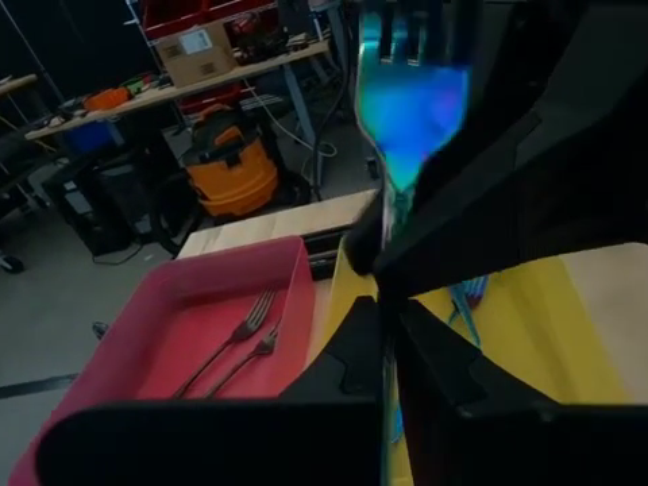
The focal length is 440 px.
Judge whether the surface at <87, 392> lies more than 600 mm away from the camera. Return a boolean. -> false
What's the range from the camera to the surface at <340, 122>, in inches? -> 136.2 in.
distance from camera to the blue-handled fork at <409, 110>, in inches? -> 4.2 in.
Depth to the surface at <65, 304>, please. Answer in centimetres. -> It's roughly 247.4 cm from the lens.
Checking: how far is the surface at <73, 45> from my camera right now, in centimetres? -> 378.3 cm, roughly.
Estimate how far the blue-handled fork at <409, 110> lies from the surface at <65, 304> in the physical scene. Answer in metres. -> About 2.788 m apart.
